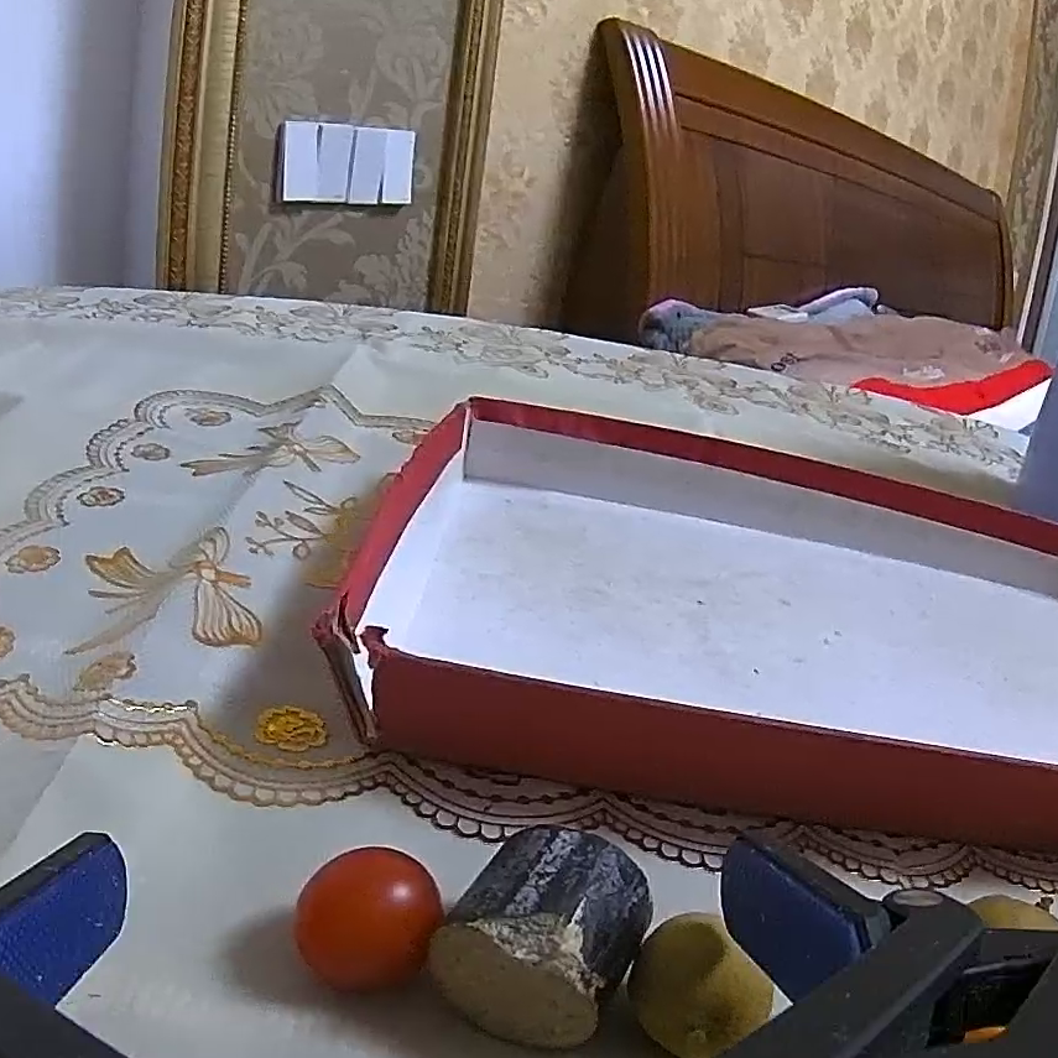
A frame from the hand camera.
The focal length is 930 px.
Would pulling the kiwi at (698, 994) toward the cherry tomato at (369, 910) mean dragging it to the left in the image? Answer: yes
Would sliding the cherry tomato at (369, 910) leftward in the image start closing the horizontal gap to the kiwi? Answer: no
